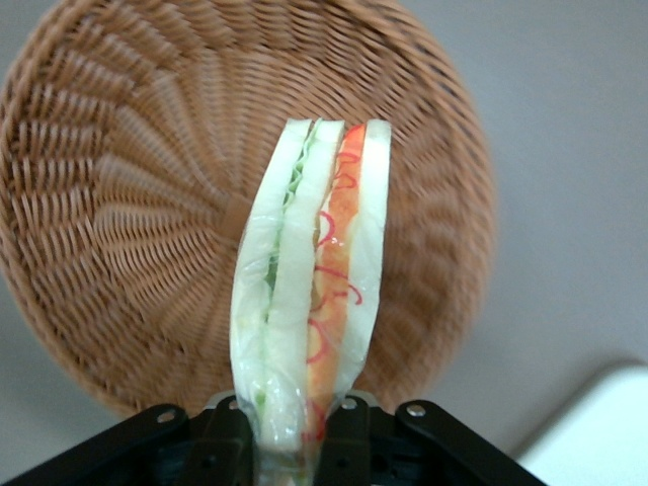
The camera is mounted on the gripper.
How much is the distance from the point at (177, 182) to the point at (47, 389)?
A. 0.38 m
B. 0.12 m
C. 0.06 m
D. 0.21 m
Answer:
D. 0.21 m
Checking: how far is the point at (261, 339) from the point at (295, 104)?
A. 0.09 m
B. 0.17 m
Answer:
B. 0.17 m
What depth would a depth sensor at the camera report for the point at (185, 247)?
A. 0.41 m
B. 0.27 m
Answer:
B. 0.27 m
